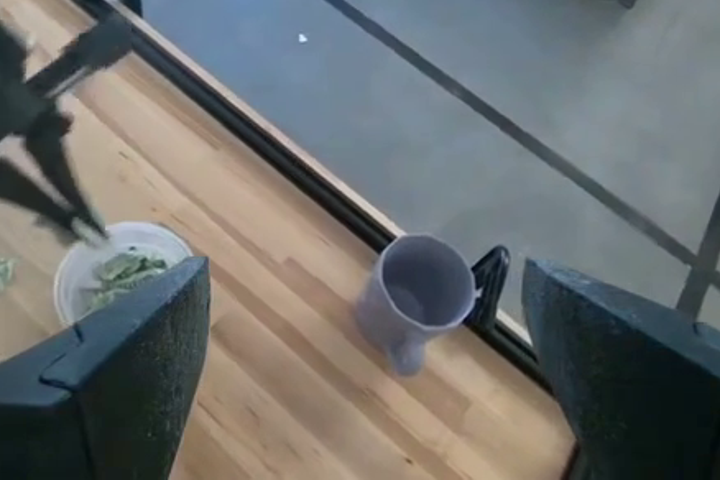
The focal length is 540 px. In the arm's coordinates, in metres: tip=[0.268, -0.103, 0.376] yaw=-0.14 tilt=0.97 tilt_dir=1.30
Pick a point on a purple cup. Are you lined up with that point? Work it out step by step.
Purple cup: at (415, 291)
Going straight down, the gripper lands at: (245, 479)
Gap right in the picture ≈ 0.145 m
Gap up in the picture ≈ 0.158 m
Picture right, in the arm's axes = (cos(yaw), sin(yaw)) = (cos(-0.14), sin(-0.14)) = (0.990, -0.140)
Picture up, in the arm's axes = (-sin(yaw), cos(yaw)) = (0.140, 0.990)
Move = gap right × picture right + gap up × picture up = 0.145 × (0.990, -0.140) + 0.158 × (0.140, 0.990) = (0.166, 0.136) m
Target = tip + move = (0.268, -0.103) + (0.166, 0.136) = (0.434, 0.033) m
Distance to move = √(0.166² + 0.136²) = 0.215 m
Lined up (within 0.02 m)? 0.215 ≥ 0.02, so no
